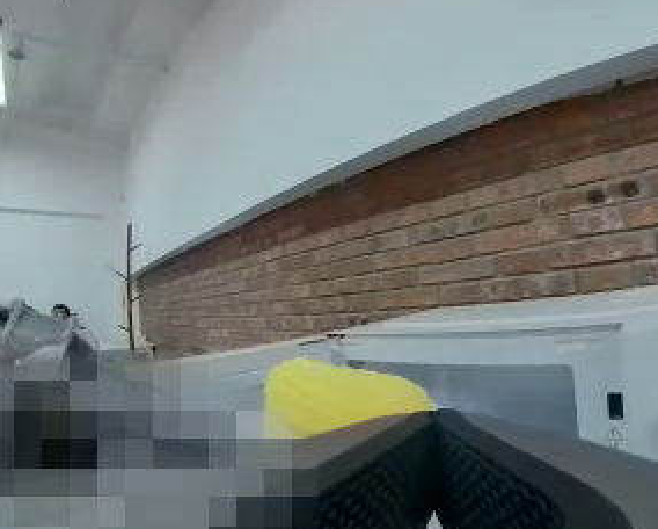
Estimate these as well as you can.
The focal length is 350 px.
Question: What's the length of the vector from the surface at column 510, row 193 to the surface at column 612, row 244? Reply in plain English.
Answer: The surface at column 510, row 193 and the surface at column 612, row 244 are 260 mm apart.

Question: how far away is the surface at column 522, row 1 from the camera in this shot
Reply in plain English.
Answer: The surface at column 522, row 1 has a depth from the camera of 544 mm.

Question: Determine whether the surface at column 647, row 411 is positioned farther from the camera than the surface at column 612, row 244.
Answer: no

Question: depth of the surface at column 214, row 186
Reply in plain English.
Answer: The surface at column 214, row 186 sits 1760 mm from the camera.

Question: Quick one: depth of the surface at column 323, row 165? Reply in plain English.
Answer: The depth of the surface at column 323, row 165 is 1058 mm.

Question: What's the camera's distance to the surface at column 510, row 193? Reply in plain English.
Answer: From where the picture was taken, the surface at column 510, row 193 is about 712 mm away.

